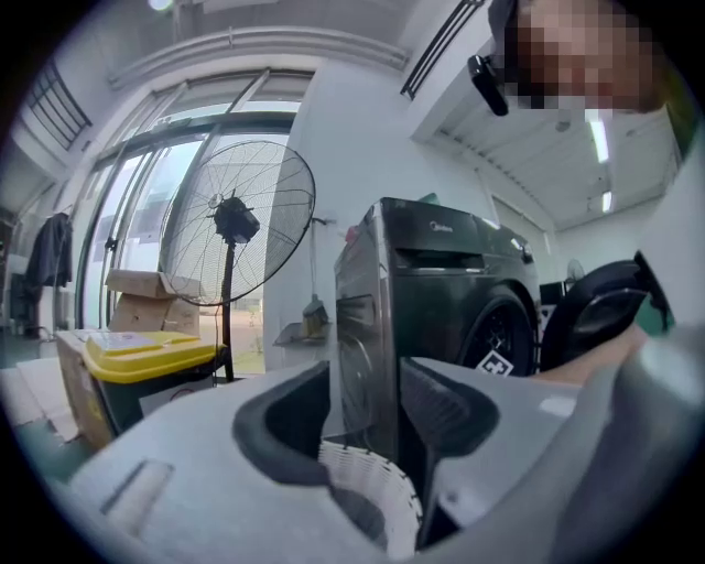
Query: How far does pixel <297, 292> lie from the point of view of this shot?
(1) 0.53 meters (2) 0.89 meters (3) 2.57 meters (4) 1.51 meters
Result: 2
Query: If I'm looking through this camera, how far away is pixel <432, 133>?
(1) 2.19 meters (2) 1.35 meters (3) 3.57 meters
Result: 2
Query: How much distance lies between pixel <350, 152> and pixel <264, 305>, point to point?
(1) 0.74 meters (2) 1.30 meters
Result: 2
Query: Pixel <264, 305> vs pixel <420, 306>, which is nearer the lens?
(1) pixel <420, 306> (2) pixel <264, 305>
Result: 1
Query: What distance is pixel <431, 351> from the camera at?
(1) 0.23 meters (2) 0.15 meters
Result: 1
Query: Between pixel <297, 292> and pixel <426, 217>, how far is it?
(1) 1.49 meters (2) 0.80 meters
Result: 2
